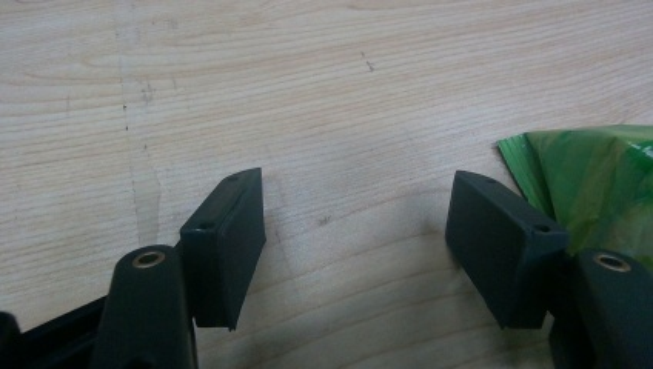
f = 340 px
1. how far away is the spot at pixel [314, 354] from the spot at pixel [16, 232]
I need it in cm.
10
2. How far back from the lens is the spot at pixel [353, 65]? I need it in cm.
14
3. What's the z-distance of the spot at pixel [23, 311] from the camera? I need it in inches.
4
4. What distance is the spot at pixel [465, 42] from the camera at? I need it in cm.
15
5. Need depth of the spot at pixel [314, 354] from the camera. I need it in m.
0.09
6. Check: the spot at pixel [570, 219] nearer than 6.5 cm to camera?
No
